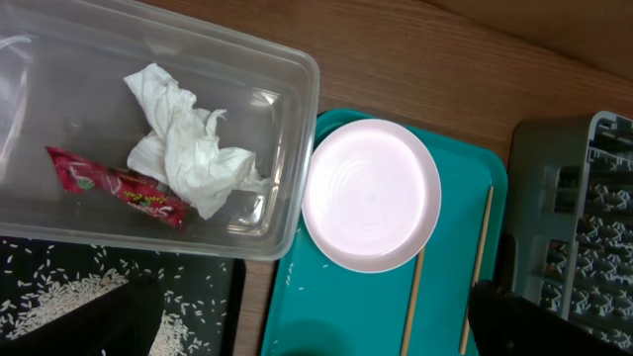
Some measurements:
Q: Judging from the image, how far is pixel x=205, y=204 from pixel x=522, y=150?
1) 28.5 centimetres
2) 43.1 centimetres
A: 2) 43.1 centimetres
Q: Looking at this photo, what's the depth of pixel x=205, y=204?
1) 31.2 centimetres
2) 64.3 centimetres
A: 1) 31.2 centimetres
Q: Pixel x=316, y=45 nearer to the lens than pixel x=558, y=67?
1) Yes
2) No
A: 1) Yes
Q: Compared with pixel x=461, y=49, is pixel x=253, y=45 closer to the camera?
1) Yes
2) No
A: 1) Yes
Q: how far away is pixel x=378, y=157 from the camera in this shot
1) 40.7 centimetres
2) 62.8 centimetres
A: 1) 40.7 centimetres
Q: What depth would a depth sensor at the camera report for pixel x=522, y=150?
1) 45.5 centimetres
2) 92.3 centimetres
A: 1) 45.5 centimetres
